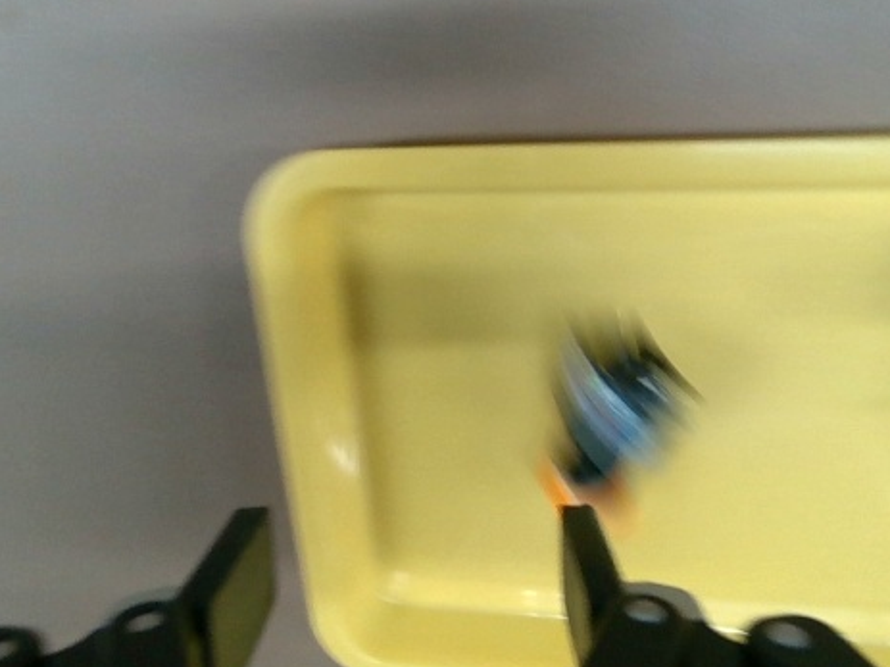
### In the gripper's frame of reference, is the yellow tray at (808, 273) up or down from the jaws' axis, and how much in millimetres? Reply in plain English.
Shift 42 millimeters up to line up.

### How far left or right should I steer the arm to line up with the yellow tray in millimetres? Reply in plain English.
Roughly 145 millimeters to the right for the yellow tray.

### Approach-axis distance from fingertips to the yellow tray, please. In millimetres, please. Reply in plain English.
About 126 millimeters, forward only.

